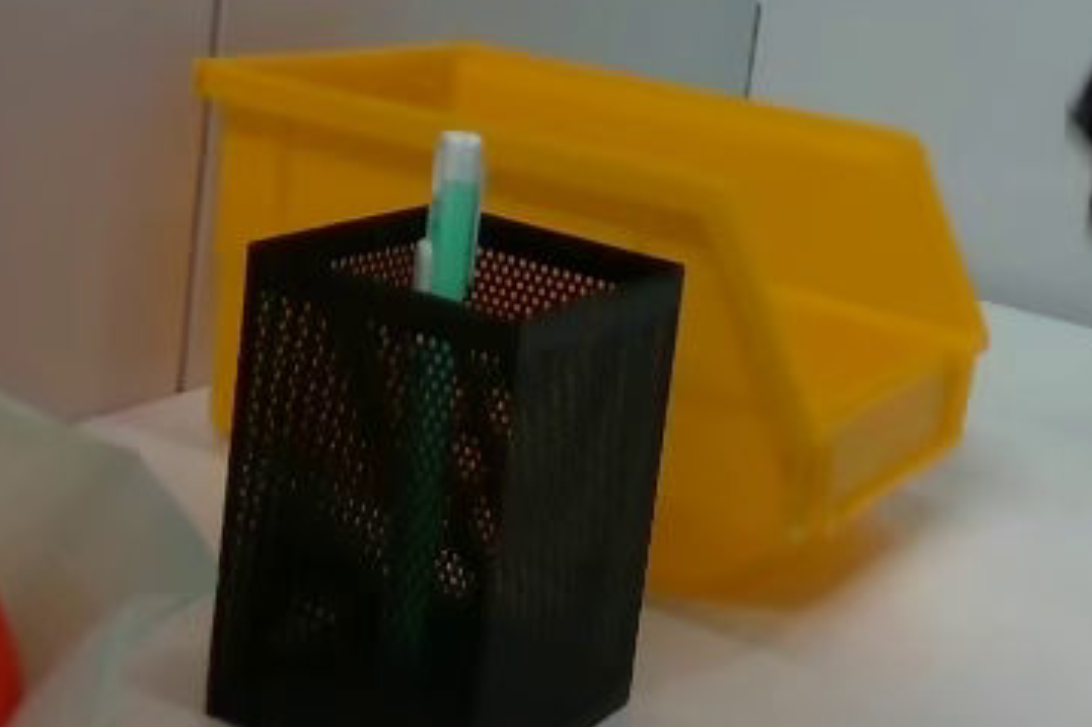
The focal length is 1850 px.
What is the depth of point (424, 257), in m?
0.444
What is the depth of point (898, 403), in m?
0.538
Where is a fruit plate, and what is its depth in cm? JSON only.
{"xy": [86, 549], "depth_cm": 40.2}
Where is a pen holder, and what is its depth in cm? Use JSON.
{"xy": [442, 463], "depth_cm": 38.1}
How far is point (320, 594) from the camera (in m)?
0.400
